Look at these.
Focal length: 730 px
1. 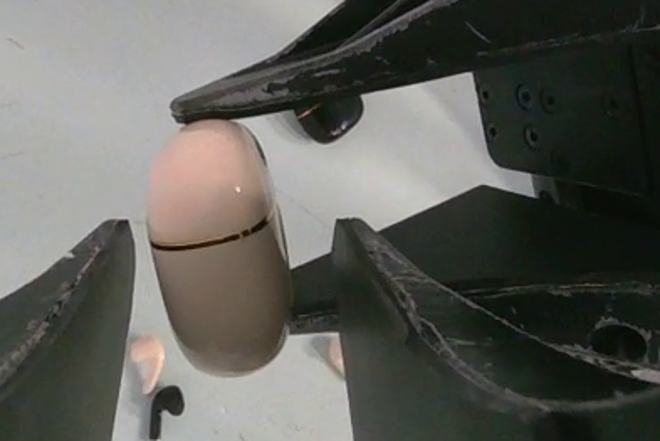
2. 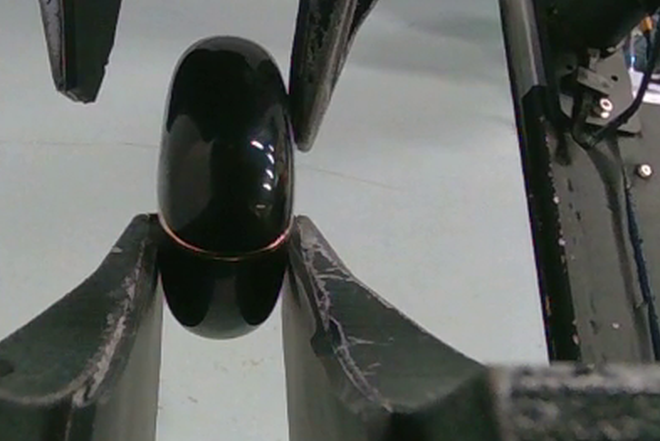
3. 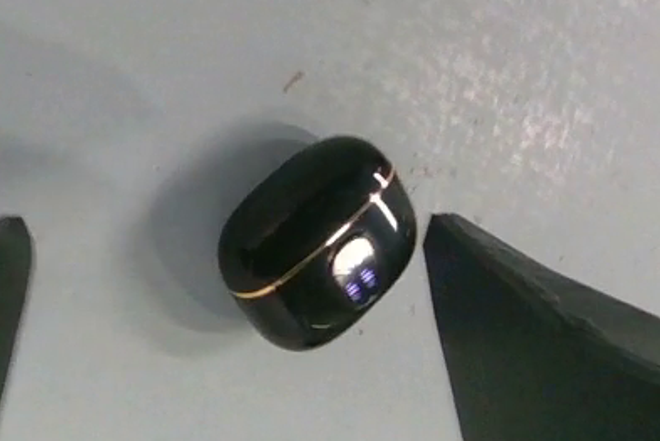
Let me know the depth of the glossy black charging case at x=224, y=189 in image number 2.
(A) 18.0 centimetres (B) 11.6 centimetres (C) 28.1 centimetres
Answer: B
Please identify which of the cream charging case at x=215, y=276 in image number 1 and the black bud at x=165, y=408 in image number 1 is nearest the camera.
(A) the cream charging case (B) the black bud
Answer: A
